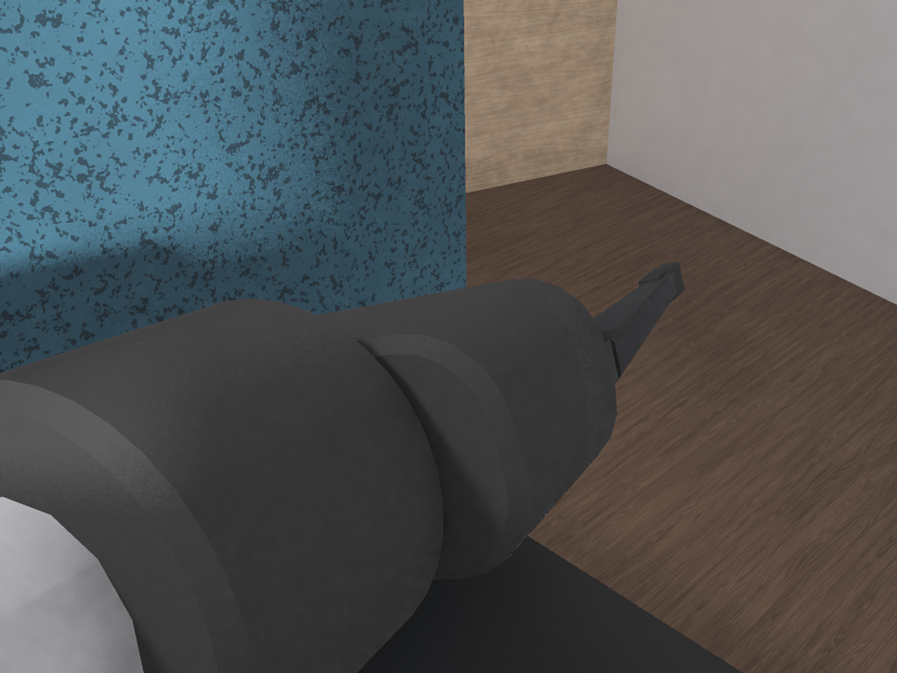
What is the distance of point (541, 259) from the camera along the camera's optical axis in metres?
2.895

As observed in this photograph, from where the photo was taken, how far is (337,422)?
0.145 m

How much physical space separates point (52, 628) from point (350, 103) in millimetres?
296

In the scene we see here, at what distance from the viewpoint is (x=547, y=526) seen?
1.831 metres

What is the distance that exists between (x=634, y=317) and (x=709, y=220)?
3.043 meters

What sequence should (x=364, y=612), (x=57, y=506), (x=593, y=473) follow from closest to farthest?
(x=57, y=506)
(x=364, y=612)
(x=593, y=473)

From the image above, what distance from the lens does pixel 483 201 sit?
3.330 m

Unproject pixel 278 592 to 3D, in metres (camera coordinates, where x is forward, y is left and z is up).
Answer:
(0.122, 0.022, -0.033)

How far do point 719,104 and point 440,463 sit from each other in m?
3.085

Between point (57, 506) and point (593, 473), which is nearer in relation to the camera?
point (57, 506)

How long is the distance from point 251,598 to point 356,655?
33mm

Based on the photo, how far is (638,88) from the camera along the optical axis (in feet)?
11.047

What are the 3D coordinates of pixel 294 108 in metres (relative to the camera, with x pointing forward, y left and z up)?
(0.360, 0.059, 0.087)

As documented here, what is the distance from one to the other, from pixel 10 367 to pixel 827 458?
6.410 feet

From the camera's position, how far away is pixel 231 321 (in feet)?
0.510

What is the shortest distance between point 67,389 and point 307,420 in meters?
0.034

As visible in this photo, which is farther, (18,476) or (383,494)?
(383,494)

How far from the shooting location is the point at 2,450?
12.4 centimetres

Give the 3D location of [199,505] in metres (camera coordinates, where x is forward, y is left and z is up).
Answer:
(0.117, 0.031, -0.021)

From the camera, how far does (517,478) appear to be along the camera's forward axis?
161 millimetres

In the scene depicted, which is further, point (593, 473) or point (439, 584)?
point (593, 473)

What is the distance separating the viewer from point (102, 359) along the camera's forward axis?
13.4 cm

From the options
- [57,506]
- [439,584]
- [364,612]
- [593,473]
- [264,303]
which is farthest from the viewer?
[593,473]
